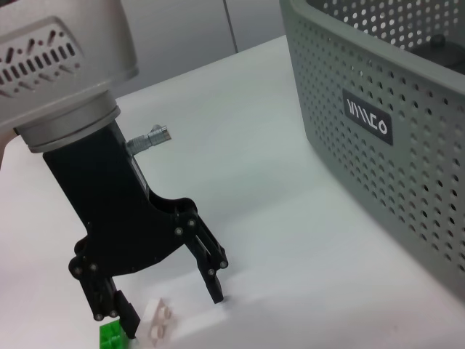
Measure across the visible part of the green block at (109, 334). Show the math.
Physical size ~ 1.9 cm
Edge pixels: (99, 334), (125, 334)
Size in the image = 125 - 99 = 26 px
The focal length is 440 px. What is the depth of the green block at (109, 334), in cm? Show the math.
Depth = focal length * physical size / size in the image = 440 * 1.9 / 26 = 32.2 cm
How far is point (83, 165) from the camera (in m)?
0.238
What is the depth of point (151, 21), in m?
0.734
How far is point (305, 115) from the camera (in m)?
0.428
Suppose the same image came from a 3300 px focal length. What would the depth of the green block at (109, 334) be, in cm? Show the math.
Depth = focal length * physical size / size in the image = 3300 * 1.9 / 26 = 241.2 cm
